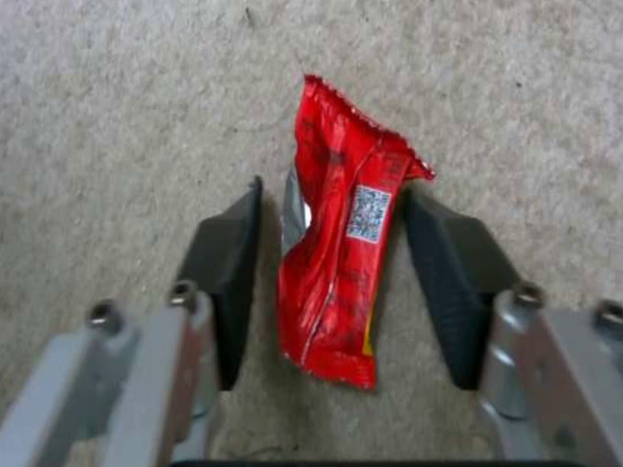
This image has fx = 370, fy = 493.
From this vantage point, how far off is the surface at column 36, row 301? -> 12.5 centimetres
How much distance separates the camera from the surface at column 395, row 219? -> 13.1 centimetres
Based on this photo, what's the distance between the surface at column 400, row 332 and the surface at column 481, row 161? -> 5.5 centimetres
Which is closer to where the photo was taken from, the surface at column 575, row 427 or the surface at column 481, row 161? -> the surface at column 575, row 427
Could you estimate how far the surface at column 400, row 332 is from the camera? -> 12.1 centimetres
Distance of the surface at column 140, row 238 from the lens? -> 12.9 centimetres
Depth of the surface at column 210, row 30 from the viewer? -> 15.0 centimetres
